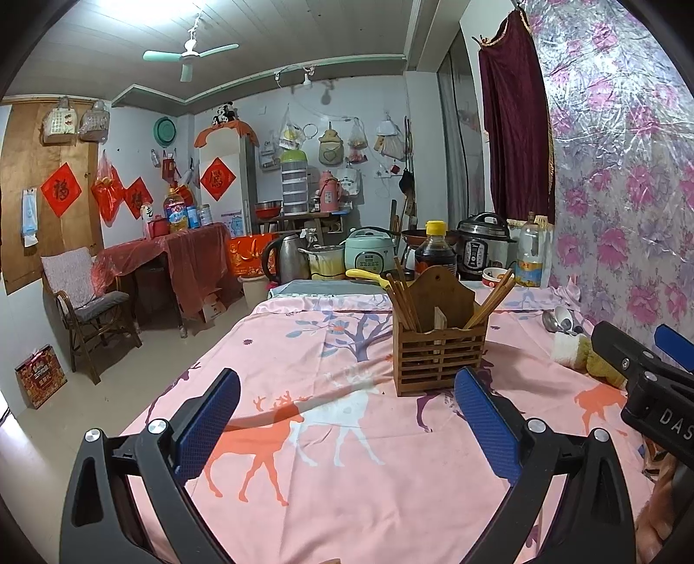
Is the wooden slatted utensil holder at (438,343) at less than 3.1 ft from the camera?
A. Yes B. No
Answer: A
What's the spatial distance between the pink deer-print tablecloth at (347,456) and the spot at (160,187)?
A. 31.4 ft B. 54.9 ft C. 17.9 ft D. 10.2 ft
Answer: D
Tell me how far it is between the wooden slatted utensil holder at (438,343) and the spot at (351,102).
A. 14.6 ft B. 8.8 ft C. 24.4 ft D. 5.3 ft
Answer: B
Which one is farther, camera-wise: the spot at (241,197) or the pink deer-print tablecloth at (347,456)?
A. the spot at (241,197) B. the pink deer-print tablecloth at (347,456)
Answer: A
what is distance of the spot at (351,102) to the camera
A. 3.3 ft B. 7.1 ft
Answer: B
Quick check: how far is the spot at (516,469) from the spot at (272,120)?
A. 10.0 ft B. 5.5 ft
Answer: A
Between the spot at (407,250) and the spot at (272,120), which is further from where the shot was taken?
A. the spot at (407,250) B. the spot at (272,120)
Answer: B
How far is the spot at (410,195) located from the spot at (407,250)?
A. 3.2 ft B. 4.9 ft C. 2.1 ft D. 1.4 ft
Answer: B
